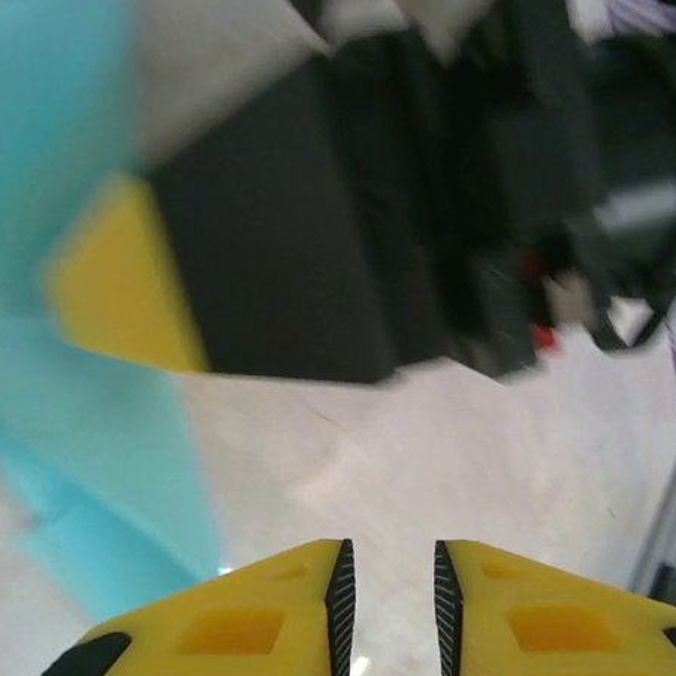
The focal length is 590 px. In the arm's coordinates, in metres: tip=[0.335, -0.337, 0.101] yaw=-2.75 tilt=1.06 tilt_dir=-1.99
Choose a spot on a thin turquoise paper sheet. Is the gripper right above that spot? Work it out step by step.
Thin turquoise paper sheet: pixel (27, 94)
Going straight down, the gripper lands at: (130, 532)
Offset right in the picture ≈ -0.034 m
Offset up in the picture ≈ 0.098 m
Picture right, in the arm's axes = (cos(yaw), sin(yaw)) = (cos(-2.75), sin(-2.75)) = (-0.924, -0.382)
Picture up, in the arm's axes = (-sin(yaw), cos(yaw)) = (0.382, -0.924)
Move = offset right × picture right + offset up × picture up = -0.034 × (-0.924, -0.382) + 0.098 × (0.382, -0.924) = (0.069, -0.078) m
New position = tip + move = (0.335, -0.337) + (0.069, -0.078) = (0.404, -0.415) m
Distance to move = √(0.069² + (-0.078)²) = 0.104 m
Lined up (within 0.02 m)? 0.104 ≥ 0.02, so no
